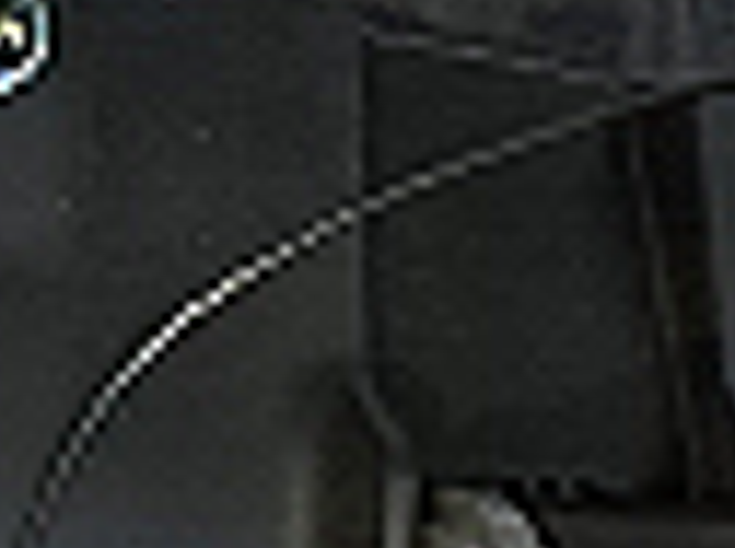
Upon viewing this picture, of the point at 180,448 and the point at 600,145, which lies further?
the point at 600,145

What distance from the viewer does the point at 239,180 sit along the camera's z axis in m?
0.459

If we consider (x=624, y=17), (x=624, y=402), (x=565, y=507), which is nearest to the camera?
(x=565, y=507)

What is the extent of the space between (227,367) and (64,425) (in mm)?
71

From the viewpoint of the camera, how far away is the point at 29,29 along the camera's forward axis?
1.412 feet

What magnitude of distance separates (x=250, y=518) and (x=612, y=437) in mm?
200

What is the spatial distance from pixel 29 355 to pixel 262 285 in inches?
4.05

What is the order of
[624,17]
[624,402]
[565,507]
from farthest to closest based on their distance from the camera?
1. [624,17]
2. [624,402]
3. [565,507]

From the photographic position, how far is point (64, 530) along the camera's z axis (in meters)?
0.380

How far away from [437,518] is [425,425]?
0.310 ft

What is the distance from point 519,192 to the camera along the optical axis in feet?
1.841

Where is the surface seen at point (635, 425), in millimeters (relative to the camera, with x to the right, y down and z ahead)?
(133, 76, 528)

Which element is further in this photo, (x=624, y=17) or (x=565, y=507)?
(x=624, y=17)

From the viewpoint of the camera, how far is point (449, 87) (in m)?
0.575

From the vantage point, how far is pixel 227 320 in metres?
0.435

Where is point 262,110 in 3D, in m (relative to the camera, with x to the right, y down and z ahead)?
(-0.048, -0.073, 0.475)

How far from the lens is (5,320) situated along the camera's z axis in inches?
15.65

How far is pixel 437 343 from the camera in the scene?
19.75 inches

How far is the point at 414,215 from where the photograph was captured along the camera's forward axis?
52.9cm

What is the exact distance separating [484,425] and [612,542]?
0.127 m

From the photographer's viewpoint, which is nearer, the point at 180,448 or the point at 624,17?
the point at 180,448

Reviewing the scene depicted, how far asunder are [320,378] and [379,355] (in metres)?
0.051

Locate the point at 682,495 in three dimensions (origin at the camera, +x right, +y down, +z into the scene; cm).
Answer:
(15.5, 11.0, 52.3)
